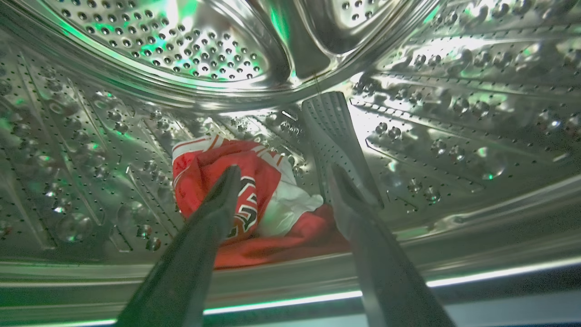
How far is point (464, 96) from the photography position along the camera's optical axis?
0.687 feet

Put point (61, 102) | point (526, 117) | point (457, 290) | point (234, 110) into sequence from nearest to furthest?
point (457, 290) → point (526, 117) → point (61, 102) → point (234, 110)

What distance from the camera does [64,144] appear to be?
21.7 centimetres

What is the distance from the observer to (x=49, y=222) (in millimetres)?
185

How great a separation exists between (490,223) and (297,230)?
0.13 meters

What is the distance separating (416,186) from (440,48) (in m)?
0.15

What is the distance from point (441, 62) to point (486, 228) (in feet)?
0.61

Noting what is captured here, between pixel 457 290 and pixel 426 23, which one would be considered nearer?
pixel 457 290

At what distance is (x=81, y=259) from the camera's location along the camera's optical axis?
0.18 metres

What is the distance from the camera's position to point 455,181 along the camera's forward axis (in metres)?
0.20

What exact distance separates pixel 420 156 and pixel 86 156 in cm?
34.7

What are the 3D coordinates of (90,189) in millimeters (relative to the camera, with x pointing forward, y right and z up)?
(216, -201, -33)

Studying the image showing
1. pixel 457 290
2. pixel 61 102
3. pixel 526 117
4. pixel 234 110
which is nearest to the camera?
pixel 457 290

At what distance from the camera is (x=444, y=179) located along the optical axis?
0.20 metres

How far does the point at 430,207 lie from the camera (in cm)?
20.2

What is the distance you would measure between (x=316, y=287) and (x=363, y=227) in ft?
0.30

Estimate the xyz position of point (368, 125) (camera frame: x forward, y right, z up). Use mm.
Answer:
(269, 95, 39)

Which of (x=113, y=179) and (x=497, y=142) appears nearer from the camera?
(x=497, y=142)

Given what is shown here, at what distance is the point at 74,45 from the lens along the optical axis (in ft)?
0.78

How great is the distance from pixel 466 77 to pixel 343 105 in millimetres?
132

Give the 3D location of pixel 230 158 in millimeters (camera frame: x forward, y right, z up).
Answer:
(225, -60, -2)

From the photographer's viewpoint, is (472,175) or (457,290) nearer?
(457,290)

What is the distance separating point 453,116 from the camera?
0.696 ft
